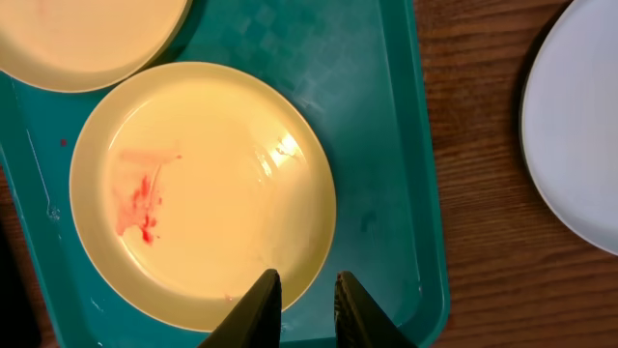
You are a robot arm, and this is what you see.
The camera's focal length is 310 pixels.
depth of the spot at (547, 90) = 7.5 in
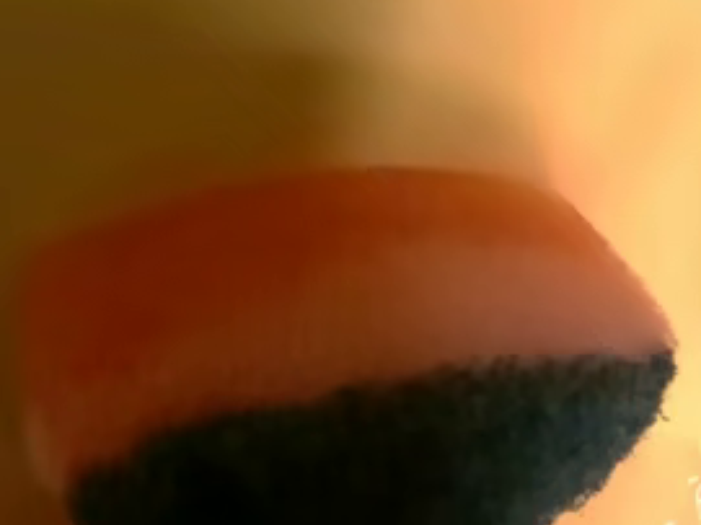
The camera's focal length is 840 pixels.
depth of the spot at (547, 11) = 3.3 in
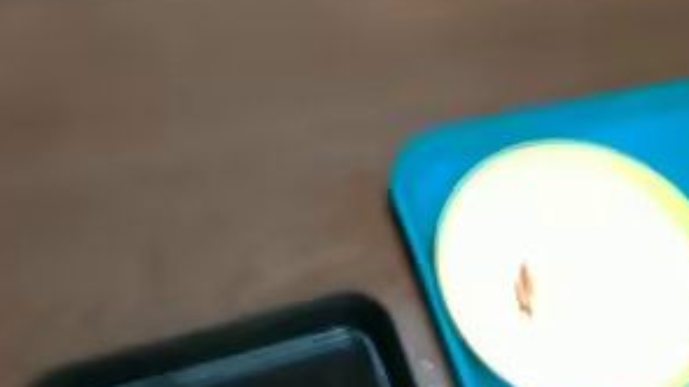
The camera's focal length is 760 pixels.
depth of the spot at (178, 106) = 20.7 in
